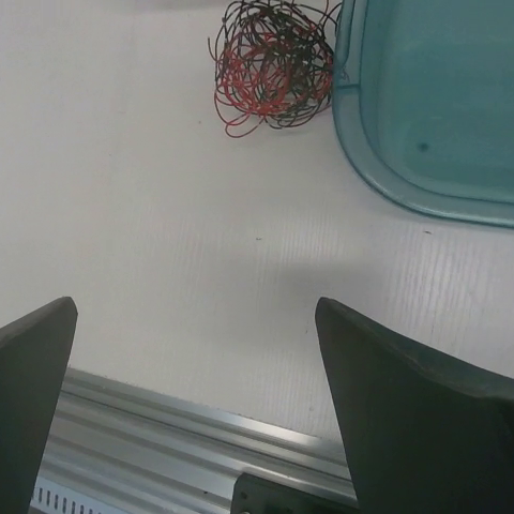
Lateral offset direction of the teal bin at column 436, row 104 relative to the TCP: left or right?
Right.
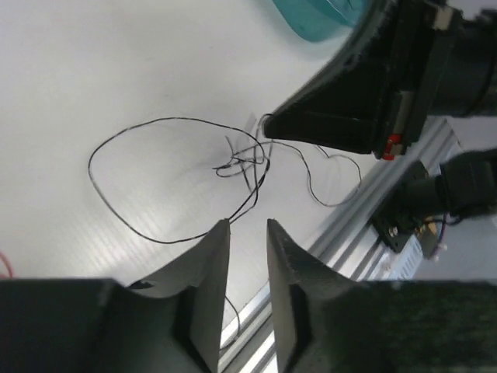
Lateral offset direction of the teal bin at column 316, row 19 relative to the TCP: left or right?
Right.
